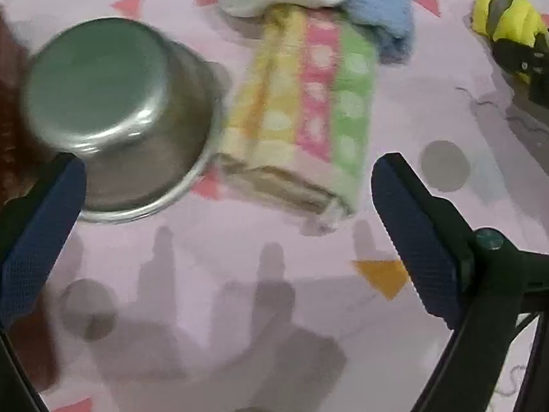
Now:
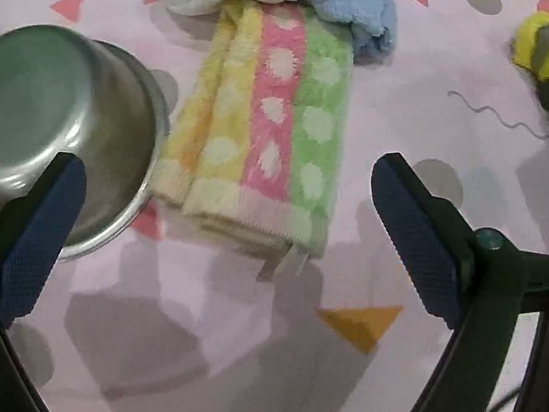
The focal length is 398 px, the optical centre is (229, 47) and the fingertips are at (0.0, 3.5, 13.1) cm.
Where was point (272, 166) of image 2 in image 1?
[318, 134]
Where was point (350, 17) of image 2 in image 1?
[377, 20]
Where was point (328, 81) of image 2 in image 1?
[358, 72]
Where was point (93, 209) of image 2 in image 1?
[160, 173]
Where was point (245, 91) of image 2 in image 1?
[293, 77]
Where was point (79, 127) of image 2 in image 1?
[155, 104]
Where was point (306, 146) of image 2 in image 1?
[342, 121]
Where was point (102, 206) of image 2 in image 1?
[166, 173]
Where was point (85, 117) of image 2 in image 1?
[160, 95]
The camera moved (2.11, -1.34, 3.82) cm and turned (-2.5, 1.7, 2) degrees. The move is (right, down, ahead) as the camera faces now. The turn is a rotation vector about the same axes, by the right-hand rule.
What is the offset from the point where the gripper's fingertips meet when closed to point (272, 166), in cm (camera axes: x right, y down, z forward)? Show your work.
Same point in image 1: (318, 134)
Lens distortion: small
Without the rotation = (318, 134) rotated by (2.5, -1.7, -2) degrees = (308, 113)
Parallax in y = 113 − 166 = -53 px
Pixels from centre = 113 − 47 = 66 px
Depth = (focal length × move down − pixels from centre × move ahead) / parallax = (398 × (-1.34) − 66 × 3.82) / (-53) = (-533.32 − 252.12) / (-53) = -785.44 / (-53) = 14.8 cm
Right of the camera ≈ 1.7 cm
Down from the camera ≈ 4.6 cm
From the fingertips = (right, down, depth) − fingertips = (1.7, 4.6, 14.8) − (0.0, 3.5, 13.1) = (1.7, 1.1, 1.7) cm
Is that point where the fingertips would close? maybe
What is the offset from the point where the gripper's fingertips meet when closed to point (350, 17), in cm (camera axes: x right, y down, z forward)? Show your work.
Same point in image 1: (377, 20)
Lens distortion: small
Without the rotation = (377, 20) rotated by (2.5, -1.7, -2) degrees = (363, -2)
Parallax in y = -2 − 17 = -19 px
Pixels from centre = -2 − 47 = -49 px
Depth = (focal length × move down − pixels from centre × move ahead) / parallax = (398 × (-1.34) − (-49) × 3.82) / (-19) = (-533.32 − (-187.18)) / (-19) = -346.14 / (-19) = 18.2 cm
Right of the camera ≈ 5.8 cm
Down from the camera ≈ -1.4 cm
From the fingertips = (right, down, depth) − fingertips = (5.8, -1.4, 18.2) − (0.0, 3.5, 13.1) = (5.8, -4.9, 5.1) cm
Is that point where the fingertips would close? no
